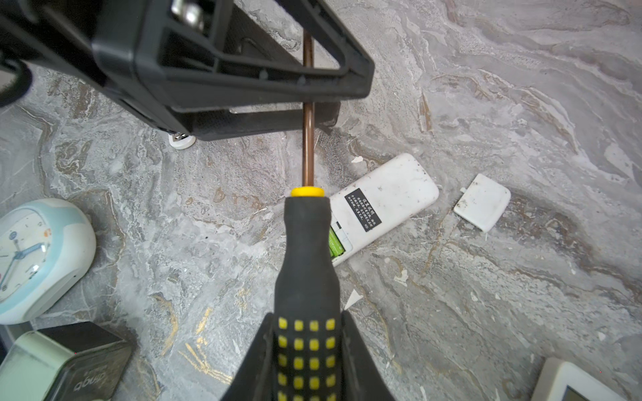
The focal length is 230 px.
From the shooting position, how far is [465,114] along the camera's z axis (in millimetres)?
251

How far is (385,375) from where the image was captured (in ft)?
0.602

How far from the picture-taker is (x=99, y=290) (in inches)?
8.91

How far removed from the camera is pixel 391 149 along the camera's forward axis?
0.246 metres

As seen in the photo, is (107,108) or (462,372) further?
(107,108)

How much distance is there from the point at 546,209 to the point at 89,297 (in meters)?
0.453

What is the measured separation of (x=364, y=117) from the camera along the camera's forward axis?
261 millimetres

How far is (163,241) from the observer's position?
0.236m

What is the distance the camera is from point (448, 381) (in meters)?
0.179

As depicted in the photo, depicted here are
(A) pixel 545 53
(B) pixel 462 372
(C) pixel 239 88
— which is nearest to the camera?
(C) pixel 239 88

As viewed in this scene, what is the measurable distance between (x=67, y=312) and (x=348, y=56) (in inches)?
12.89

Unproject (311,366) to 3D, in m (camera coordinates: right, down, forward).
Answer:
(0.002, 0.048, 0.067)

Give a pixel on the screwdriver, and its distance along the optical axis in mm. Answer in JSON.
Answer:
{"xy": [305, 249], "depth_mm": 80}

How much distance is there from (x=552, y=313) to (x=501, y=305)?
0.038 metres

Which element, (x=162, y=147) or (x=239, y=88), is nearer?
(x=239, y=88)

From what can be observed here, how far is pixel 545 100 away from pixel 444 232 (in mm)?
188

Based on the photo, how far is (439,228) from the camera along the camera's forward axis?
8.52 inches

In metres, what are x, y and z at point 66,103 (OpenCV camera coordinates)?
(-0.331, -0.121, 0.311)
